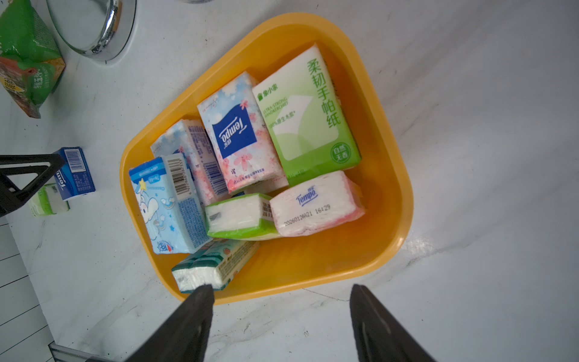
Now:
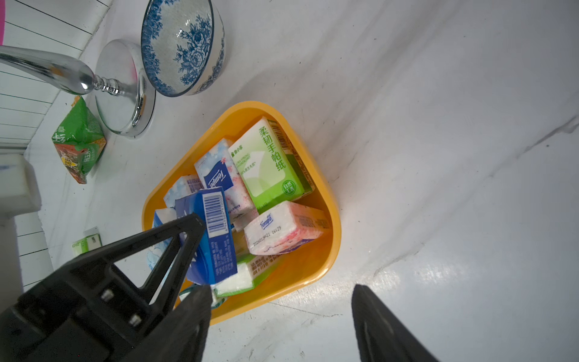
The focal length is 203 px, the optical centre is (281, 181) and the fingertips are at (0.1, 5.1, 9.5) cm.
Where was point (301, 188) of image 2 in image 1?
[357, 156]
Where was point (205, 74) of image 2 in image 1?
out of view
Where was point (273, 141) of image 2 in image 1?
[327, 83]
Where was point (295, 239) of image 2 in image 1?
[342, 222]
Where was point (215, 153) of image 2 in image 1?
[232, 93]
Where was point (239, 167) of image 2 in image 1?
[268, 116]
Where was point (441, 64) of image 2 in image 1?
out of view
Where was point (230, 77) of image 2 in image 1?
out of view
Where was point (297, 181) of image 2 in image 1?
[353, 145]
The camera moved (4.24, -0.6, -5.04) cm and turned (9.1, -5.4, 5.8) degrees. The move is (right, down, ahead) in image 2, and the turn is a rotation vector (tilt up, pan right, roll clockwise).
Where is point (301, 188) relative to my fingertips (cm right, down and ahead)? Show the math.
Same point in image 1: (357, 156)
Lens distortion: small
With the camera's turn undone = (357, 156) rotated by (-9.1, 5.4, -5.8) degrees = (377, 179)
Shift in x = 377 - 301 = 76 px
Pixels from centre = 377 - 281 = 96 px
Depth = (focal length * move right - pixels from centre * move ahead) / shift = (203 * 4.24 - 96 * (-5.04)) / 76 = (860.72 - (-483.84)) / 76 = 1344.56 / 76 = 17.7 cm
Right of the camera = (x - centre x) * depth / focal length = (301 - 281) * 17.7 / 203 = 1.7 cm
Down from the camera = (y - centre y) * depth / focal length = (188 - 181) * 17.7 / 203 = 0.6 cm
From the fingertips = (right, down, depth) - fingertips = (1.7, 0.6, 17.7) - (0.1, 5.1, 9.5) = (1.6, -4.5, 8.2) cm
Between the fingers? no
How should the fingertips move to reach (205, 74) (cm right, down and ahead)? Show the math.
Same point in image 1: out of view, so can't triangulate
Estimated depth: about 21.8 cm
Right of the camera: about -8.2 cm
Down from the camera: about -10.6 cm
From the fingertips = (right, down, depth) - fingertips = (-8.2, -10.6, 21.8) - (0.1, 5.1, 9.5) = (-8.3, -15.7, 12.3) cm
Between the fingers? no
